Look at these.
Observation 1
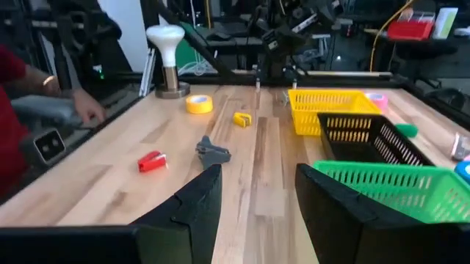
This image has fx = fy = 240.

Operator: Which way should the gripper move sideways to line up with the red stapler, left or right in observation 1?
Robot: left
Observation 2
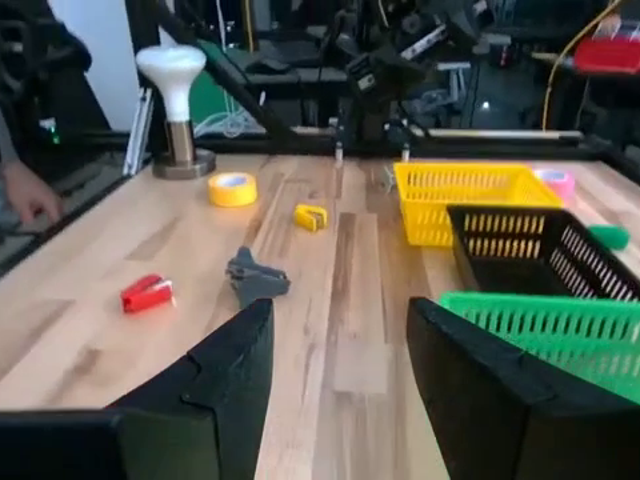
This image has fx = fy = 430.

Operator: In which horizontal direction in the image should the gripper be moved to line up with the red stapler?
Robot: left
